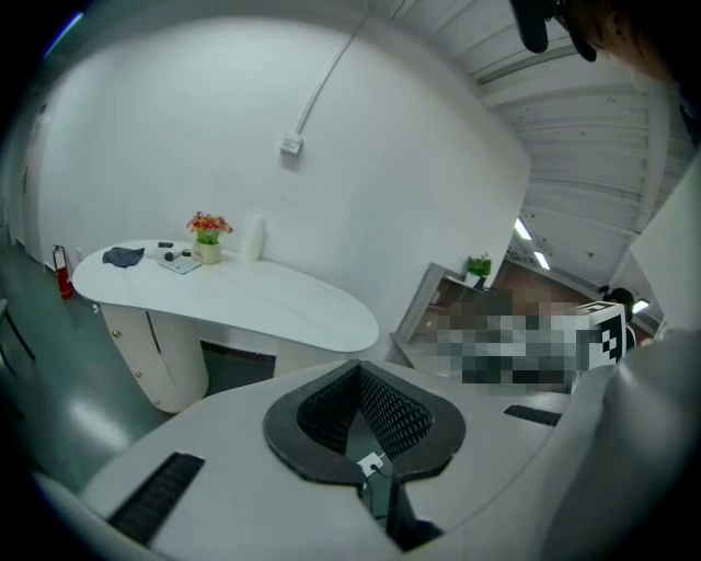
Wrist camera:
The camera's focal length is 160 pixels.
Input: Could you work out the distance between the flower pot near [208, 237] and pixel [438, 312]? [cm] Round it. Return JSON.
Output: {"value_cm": 149}
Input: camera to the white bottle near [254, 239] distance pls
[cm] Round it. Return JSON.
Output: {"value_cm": 69}
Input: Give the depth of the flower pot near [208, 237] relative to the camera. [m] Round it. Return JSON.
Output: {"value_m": 0.51}
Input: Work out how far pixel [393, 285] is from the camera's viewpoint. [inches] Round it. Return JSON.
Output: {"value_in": 41}
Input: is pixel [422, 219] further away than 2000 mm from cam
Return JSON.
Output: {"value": false}
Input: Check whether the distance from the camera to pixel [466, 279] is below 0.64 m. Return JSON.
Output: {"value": false}
